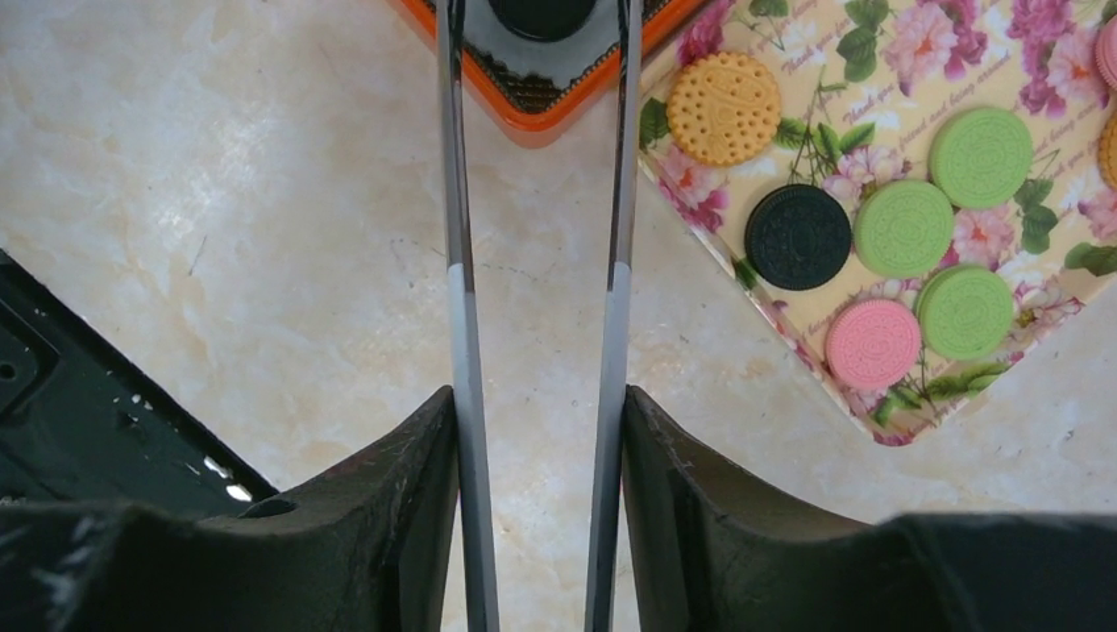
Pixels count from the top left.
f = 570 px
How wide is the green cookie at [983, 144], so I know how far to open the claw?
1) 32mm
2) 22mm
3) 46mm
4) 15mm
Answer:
3)
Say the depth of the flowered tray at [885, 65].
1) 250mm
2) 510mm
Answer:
1)
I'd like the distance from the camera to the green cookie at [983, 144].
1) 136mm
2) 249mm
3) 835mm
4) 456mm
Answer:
2)
